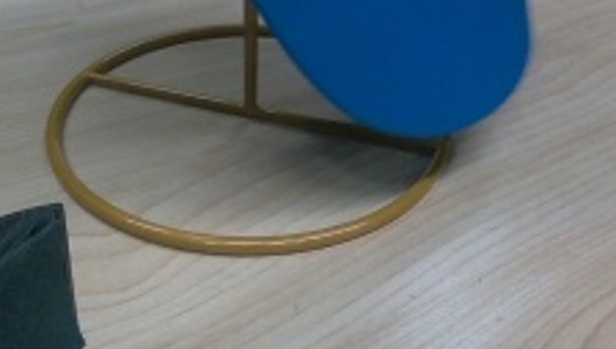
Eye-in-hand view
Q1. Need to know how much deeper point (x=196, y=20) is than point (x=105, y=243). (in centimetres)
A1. 13.2cm

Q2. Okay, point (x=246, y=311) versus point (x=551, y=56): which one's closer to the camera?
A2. Point (x=246, y=311)

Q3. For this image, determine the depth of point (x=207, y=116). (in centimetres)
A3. 24.8cm

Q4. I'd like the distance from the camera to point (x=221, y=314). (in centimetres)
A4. 16.8cm

